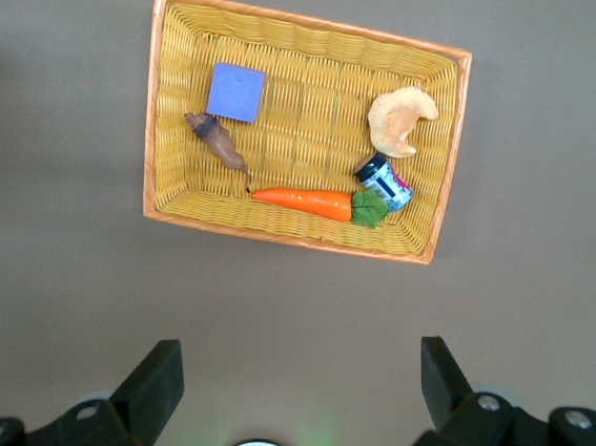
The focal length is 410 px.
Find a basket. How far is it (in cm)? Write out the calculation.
Pixel: (326, 68)
Endpoints: (147, 102), (455, 159)
Apparent size = √((455 − 147)² + (159 − 102)²) = 313 px
True size ≈ 39.7 cm
Distance from the camera = focal length × true size ÷ apparent size = 410 × 39.7 ÷ 313 = 52.0 cm
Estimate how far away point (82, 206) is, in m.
0.580
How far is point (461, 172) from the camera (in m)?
0.599
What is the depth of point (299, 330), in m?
0.628
